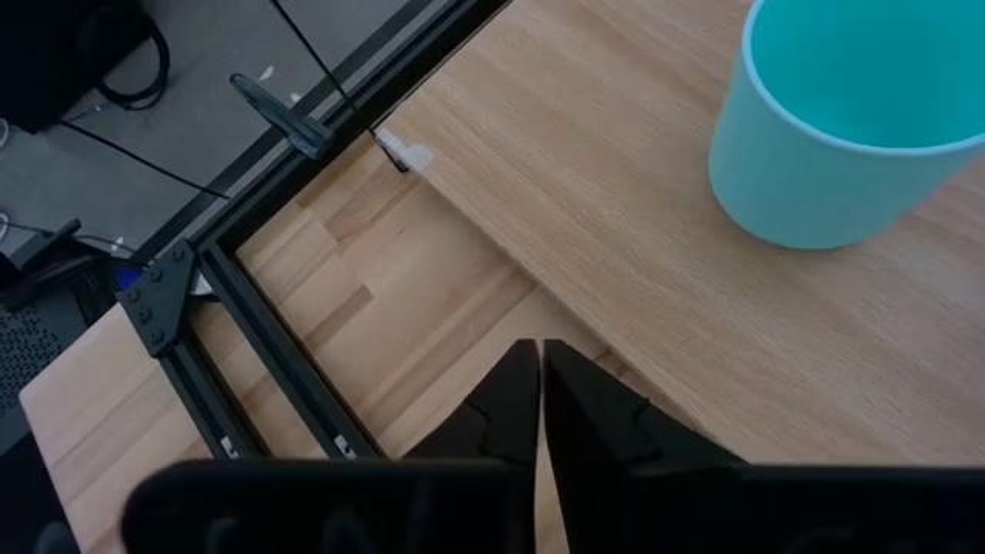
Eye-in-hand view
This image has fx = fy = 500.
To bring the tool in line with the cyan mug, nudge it right.
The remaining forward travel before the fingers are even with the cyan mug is 3.4 inches.
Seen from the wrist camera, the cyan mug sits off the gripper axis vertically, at 0.9 inches up.
